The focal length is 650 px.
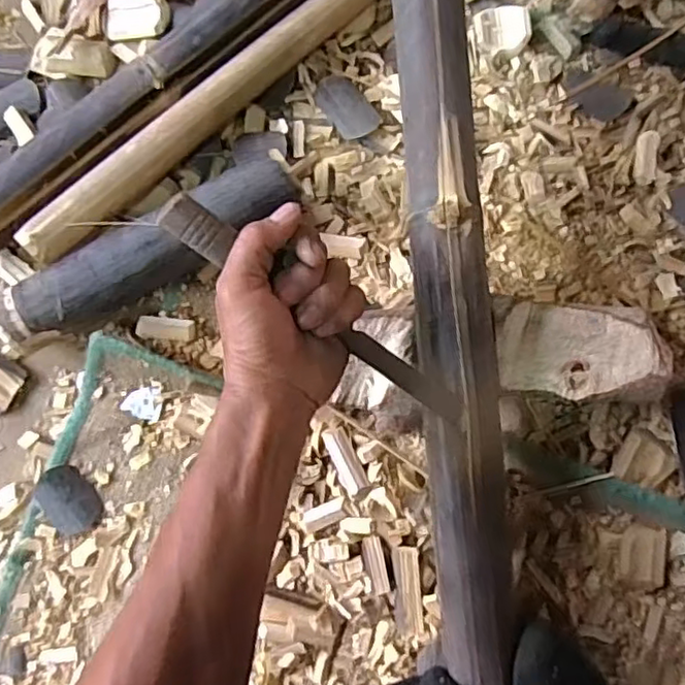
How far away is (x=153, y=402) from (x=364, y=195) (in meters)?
0.252

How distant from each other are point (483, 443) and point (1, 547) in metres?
0.385

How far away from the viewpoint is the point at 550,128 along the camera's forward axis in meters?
0.583

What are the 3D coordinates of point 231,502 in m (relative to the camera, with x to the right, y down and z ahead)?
(-0.058, 0.083, 0.357)

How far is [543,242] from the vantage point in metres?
0.570

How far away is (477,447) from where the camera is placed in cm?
45.4

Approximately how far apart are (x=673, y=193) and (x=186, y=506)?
0.479m

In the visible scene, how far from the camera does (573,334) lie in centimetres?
49.9

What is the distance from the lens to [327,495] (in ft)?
1.753

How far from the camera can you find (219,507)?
35.5 cm

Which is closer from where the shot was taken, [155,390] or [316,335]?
[316,335]

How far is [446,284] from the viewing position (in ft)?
1.496

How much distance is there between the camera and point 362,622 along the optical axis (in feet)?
1.703

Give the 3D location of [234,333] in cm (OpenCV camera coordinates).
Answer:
(-6.3, -0.6, 38.6)

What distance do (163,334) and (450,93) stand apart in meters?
0.306

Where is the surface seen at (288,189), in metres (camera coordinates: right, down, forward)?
(-0.045, -0.128, 0.531)

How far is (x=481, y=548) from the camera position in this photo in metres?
0.454

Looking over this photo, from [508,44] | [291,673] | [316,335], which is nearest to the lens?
[316,335]

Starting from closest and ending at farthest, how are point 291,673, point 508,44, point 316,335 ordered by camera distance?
1. point 316,335
2. point 291,673
3. point 508,44

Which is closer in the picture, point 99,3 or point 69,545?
point 69,545

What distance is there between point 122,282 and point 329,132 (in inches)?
8.93

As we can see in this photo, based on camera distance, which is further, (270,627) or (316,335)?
(270,627)

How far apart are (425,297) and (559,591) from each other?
0.251 meters
